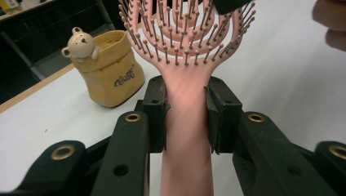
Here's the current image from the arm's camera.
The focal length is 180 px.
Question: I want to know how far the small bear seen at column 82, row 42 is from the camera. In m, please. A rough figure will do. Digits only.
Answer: 0.18

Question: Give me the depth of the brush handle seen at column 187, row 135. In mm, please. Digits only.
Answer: 89

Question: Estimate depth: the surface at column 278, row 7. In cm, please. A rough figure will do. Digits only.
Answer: 37

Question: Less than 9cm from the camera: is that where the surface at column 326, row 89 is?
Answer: no

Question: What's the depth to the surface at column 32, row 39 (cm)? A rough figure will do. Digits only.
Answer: 132

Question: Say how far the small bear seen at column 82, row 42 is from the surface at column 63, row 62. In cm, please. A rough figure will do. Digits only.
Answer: 159

